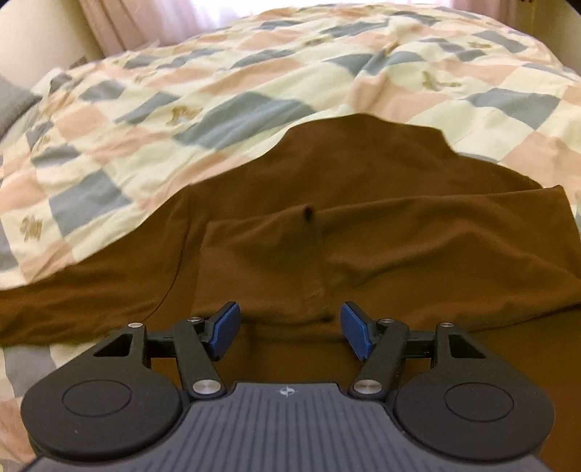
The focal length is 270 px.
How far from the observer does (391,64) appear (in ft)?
1.125

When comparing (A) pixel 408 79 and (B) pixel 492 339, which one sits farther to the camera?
(A) pixel 408 79

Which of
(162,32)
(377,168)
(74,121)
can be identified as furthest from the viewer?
(162,32)

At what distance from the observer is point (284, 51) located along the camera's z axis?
47.1cm

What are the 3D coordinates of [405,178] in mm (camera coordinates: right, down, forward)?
(110, -66, 237)

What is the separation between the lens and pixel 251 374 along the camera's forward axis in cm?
16.4

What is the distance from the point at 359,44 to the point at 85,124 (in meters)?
0.631

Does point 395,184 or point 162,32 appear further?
point 162,32

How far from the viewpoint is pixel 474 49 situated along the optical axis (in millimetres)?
392

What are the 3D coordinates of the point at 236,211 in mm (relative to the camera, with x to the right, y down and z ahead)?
(-49, -33, 243)

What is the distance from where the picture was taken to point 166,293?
0.697ft

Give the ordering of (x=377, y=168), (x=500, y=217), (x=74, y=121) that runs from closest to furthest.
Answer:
(x=500, y=217)
(x=377, y=168)
(x=74, y=121)

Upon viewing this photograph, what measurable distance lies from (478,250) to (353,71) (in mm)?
330

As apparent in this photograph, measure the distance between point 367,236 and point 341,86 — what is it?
25.5 cm

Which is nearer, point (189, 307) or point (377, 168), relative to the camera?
point (189, 307)

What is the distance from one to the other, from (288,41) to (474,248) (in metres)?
0.593

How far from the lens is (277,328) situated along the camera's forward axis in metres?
0.177

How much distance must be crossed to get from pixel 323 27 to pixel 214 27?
40.62 inches

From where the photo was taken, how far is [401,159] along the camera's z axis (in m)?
0.247

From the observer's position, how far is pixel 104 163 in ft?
1.206

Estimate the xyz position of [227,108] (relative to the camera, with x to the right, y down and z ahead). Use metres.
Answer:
(-0.094, -0.208, 0.361)

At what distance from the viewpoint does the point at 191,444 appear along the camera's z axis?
0.127 feet

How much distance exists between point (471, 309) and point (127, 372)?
0.639 ft
